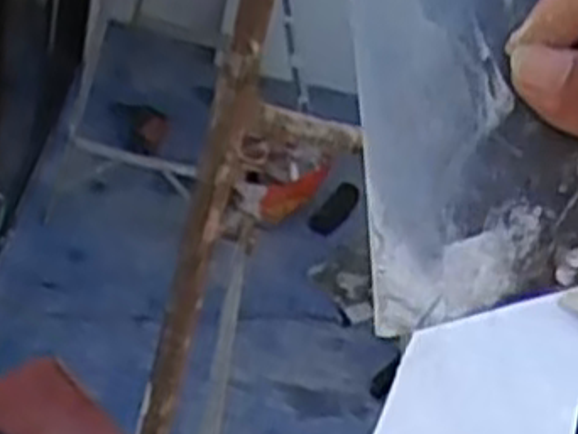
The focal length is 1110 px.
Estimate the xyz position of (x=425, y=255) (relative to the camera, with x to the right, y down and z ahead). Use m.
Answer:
(0.043, 0.012, 0.355)

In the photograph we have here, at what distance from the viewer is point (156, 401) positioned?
5.303 feet

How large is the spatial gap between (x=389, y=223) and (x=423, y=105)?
1.63 inches

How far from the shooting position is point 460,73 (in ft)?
1.193

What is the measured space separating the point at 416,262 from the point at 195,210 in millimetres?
1051

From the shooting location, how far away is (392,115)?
361 mm

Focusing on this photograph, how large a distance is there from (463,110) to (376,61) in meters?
0.033

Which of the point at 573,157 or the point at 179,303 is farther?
the point at 179,303

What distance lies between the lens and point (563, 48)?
1.158 feet

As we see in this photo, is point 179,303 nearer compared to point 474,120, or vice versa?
point 474,120

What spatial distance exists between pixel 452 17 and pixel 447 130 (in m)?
0.038

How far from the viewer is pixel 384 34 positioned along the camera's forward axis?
0.361 m

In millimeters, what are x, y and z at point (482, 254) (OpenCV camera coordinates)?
(61, 12, 353)

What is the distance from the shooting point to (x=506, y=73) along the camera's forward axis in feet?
1.168

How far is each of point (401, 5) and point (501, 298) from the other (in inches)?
3.91

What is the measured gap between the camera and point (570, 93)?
34.4 cm

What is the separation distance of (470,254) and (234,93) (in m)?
0.885

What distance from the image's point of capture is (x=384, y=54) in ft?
1.183

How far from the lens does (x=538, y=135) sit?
0.359m

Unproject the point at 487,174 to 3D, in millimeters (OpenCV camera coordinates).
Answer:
(64, -14, 359)

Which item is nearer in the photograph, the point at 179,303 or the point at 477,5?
the point at 477,5
